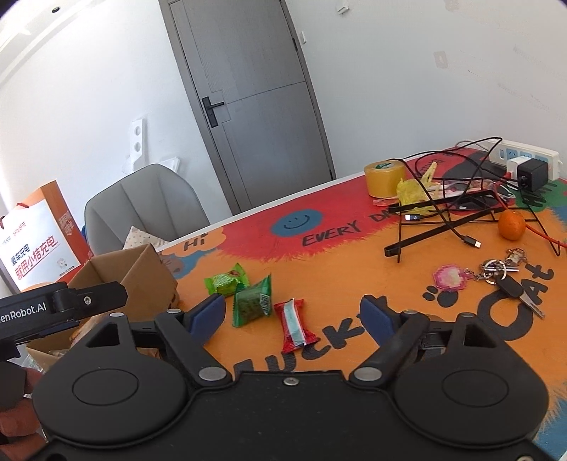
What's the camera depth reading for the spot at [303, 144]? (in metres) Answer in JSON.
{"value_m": 1.96}

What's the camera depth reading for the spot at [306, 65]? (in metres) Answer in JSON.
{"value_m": 1.67}

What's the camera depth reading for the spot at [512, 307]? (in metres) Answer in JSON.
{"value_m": 0.19}

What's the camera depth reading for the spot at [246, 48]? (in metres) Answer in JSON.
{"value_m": 1.54}

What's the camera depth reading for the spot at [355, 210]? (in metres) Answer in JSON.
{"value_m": 0.46}

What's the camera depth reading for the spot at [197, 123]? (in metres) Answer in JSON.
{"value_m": 1.70}

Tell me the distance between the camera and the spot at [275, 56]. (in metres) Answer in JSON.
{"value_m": 1.61}

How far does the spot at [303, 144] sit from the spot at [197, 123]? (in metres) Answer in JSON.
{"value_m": 0.81}

